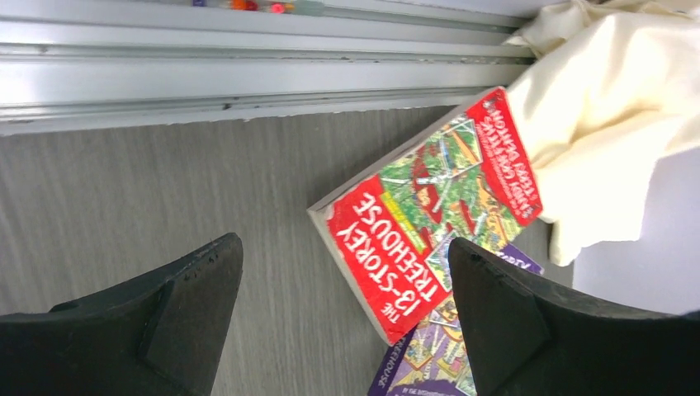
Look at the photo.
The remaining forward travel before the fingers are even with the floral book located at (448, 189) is 10.9 cm.
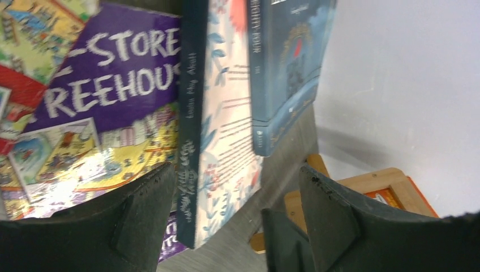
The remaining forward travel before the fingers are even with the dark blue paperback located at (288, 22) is 13.3 cm.
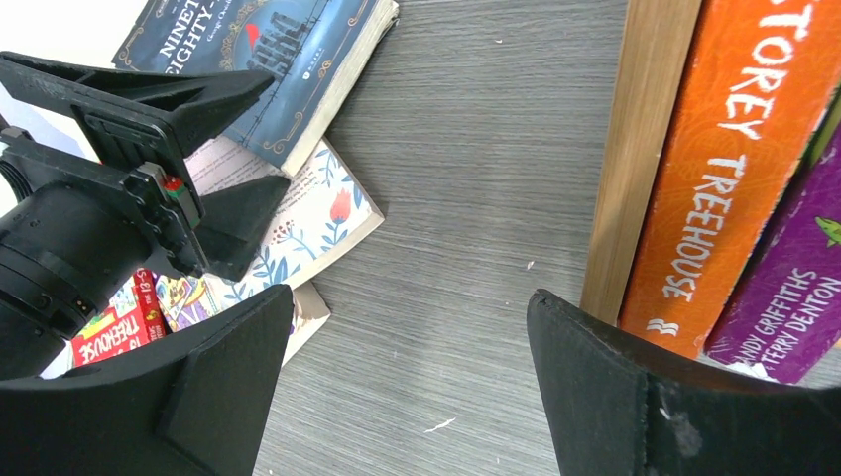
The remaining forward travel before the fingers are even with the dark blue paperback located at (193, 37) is 25.7 cm.
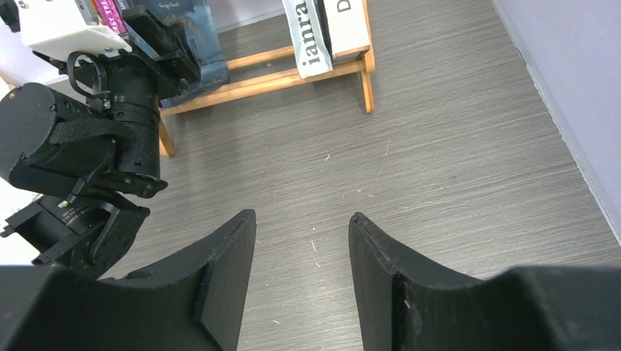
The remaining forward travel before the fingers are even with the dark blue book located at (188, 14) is 39.6 cm.
